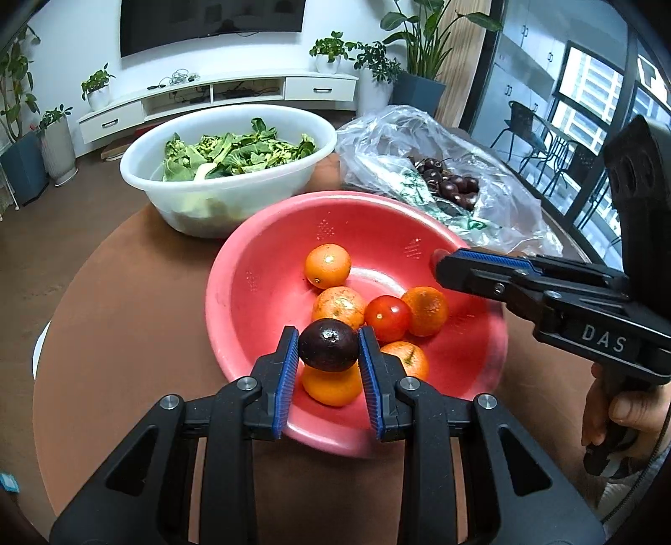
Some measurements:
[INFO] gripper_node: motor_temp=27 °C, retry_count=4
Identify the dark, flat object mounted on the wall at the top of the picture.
It is a flat-screen television.
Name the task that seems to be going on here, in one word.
Sorting
how far away is the spot at 390,413 from the camera in this shot
70 mm
Which is at a greater distance from the camera, the spot at 459,120 or the dark round fruit seen at 328,345?
the spot at 459,120
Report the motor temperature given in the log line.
The motor temperature in the log line is 27 °C.
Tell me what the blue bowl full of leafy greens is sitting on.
The bowl of leafy greens is white rather than blue, and it sits on a brown round table.
